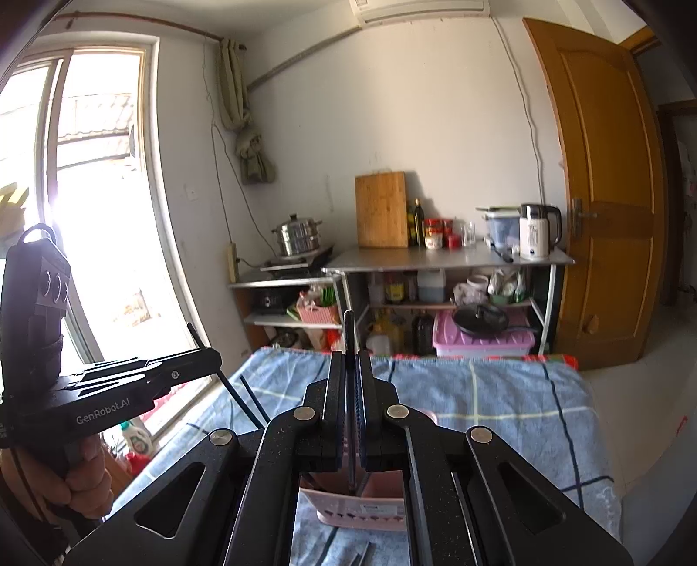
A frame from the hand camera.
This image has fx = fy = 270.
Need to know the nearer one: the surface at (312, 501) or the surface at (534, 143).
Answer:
the surface at (312, 501)
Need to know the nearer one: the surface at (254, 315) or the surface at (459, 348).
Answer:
the surface at (459, 348)
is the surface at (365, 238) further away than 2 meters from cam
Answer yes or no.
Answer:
no
